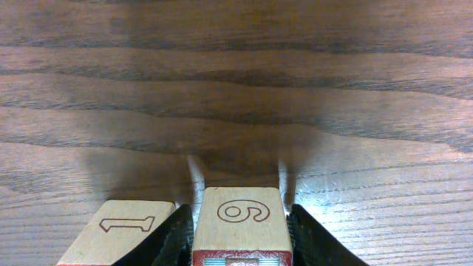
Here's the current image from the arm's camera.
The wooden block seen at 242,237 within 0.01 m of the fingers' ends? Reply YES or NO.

NO.

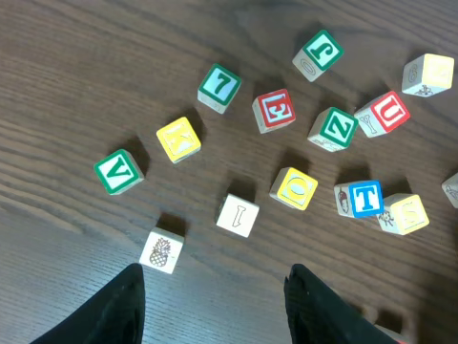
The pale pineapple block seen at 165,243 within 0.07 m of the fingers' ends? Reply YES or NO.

NO.

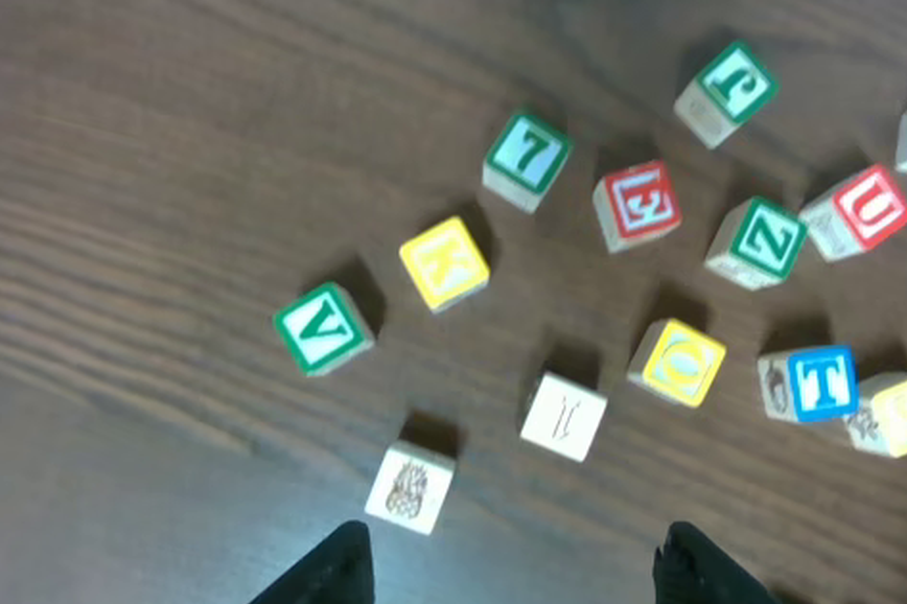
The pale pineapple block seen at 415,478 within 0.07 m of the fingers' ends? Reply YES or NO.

NO.

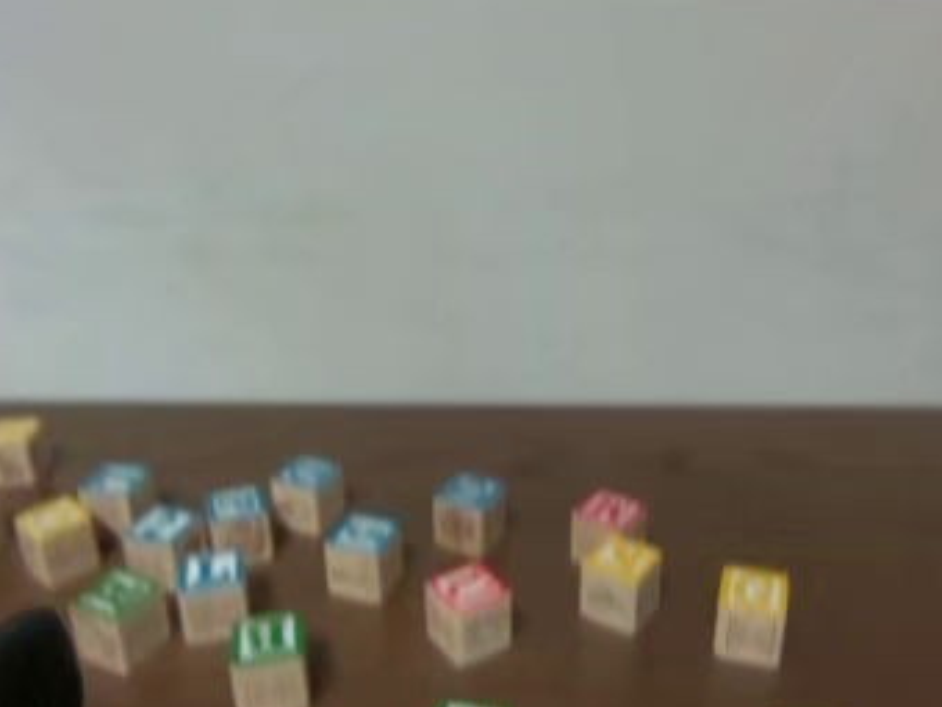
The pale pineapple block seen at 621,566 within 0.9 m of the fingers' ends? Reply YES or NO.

YES.

